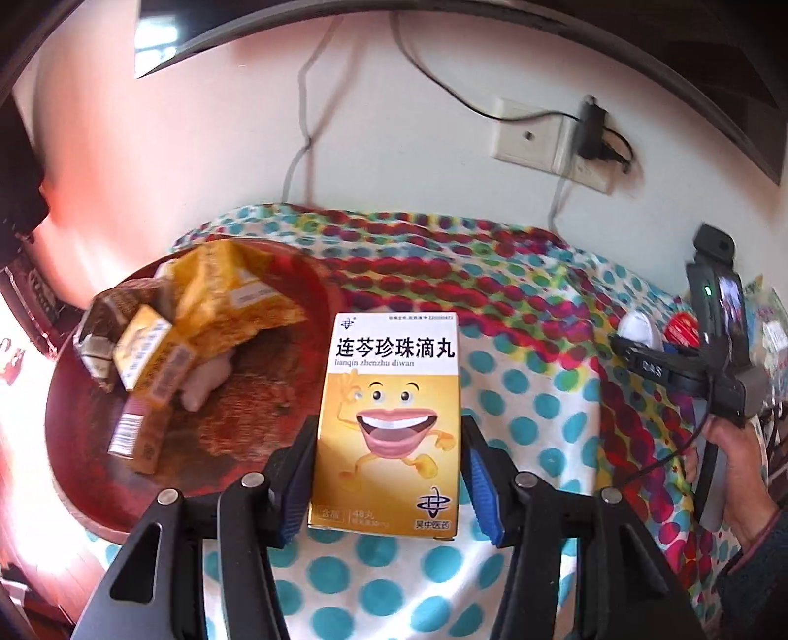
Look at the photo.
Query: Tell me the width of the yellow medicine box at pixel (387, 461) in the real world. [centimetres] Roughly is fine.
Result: 5 centimetres.
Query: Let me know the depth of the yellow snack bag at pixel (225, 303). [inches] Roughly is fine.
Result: 8 inches.
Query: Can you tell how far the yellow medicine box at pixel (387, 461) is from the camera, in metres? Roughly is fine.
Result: 0.09 metres.
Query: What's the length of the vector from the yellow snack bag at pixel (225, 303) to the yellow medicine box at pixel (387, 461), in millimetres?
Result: 174 millimetres.
